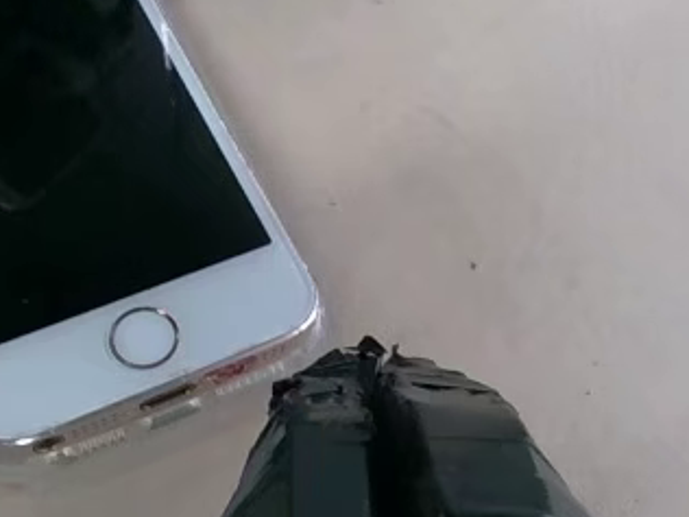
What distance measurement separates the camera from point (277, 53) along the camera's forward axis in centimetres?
17.6

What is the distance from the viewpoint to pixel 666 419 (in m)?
0.146

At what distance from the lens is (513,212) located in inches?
6.49

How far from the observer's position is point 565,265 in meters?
0.160

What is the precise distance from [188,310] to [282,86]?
0.057 meters

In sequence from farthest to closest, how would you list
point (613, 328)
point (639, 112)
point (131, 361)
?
1. point (639, 112)
2. point (613, 328)
3. point (131, 361)

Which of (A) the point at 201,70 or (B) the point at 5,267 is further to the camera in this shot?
(A) the point at 201,70

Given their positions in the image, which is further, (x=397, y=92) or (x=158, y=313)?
(x=397, y=92)

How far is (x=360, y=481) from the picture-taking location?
0.228 ft

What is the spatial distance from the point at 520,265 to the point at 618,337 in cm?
2.1

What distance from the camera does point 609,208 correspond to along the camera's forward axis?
0.551 ft

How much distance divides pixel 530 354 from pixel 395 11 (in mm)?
80

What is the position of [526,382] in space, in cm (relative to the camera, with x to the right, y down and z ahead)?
(3.1, 2.1, 14.7)

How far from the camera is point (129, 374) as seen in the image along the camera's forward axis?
129 mm

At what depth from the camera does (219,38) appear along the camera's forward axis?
17.5 centimetres

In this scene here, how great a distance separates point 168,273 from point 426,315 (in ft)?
0.148

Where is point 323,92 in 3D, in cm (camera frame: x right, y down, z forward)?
(-0.4, -3.2, 17.3)
